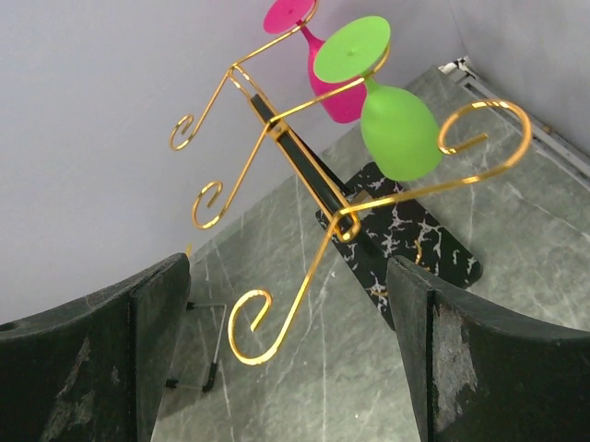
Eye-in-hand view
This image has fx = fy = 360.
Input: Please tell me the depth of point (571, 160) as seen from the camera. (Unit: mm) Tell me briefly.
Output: The camera sees point (571, 160) at a depth of 464 millimetres.
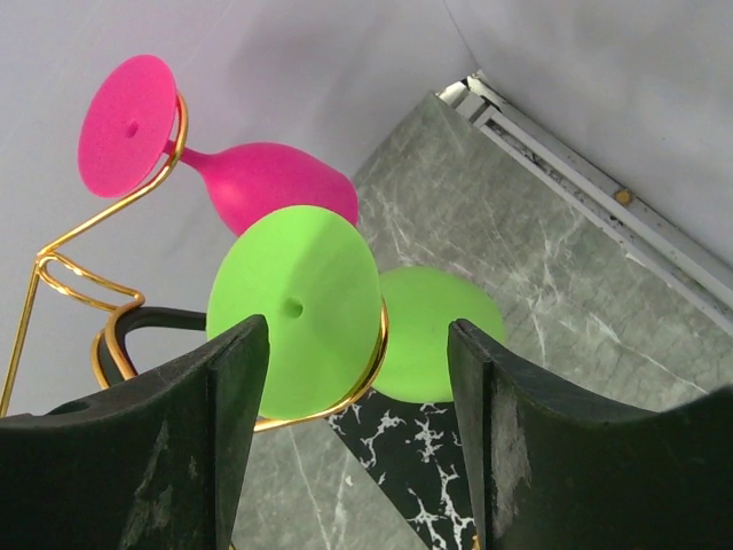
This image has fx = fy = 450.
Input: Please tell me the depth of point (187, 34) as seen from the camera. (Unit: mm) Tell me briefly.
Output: The camera sees point (187, 34) at a depth of 313 millimetres.
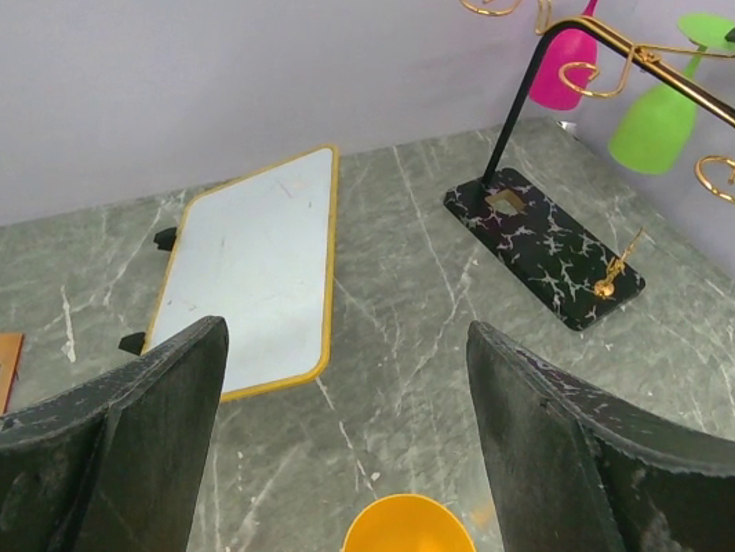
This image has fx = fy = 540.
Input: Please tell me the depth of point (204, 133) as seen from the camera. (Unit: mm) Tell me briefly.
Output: The camera sees point (204, 133) at a depth of 672 millimetres.
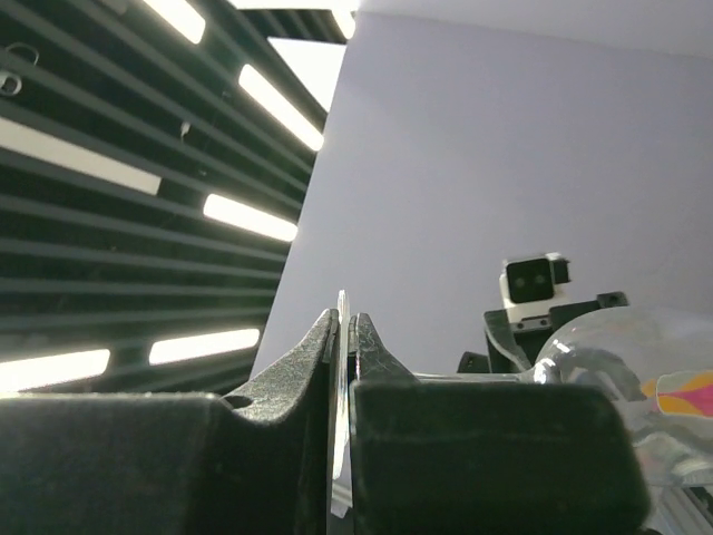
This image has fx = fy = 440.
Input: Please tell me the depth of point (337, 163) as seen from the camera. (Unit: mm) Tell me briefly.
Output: The camera sees point (337, 163) at a depth of 983 millimetres.
